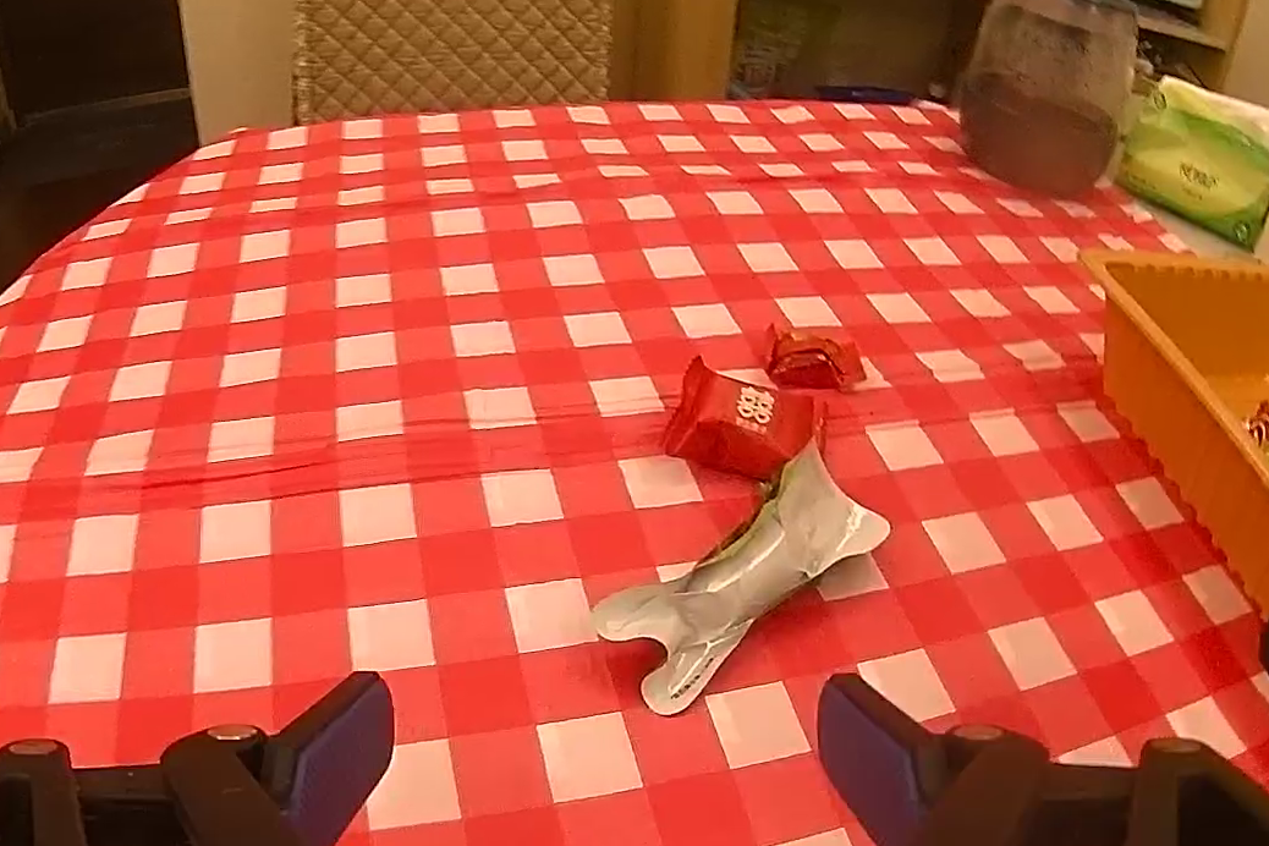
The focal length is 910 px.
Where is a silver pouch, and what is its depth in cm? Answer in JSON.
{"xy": [742, 582], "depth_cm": 29.3}
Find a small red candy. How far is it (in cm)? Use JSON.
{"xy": [811, 355], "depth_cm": 40.1}
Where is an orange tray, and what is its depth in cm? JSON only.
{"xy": [1193, 404], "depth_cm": 33.6}
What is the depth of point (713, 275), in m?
0.475
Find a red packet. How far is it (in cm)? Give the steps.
Position in the image: (742, 416)
Endpoints: (677, 405), (806, 446)
Size in the image = sqrt((806 - 677)**2 + (446 - 405)**2) = 135 px
Physical size ~ 5.5 cm
Distance = focal length * physical size / size in the image = 910 * 5.5 / 135 = 37.1 cm
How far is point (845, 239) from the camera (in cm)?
51.5
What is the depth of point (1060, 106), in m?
0.552
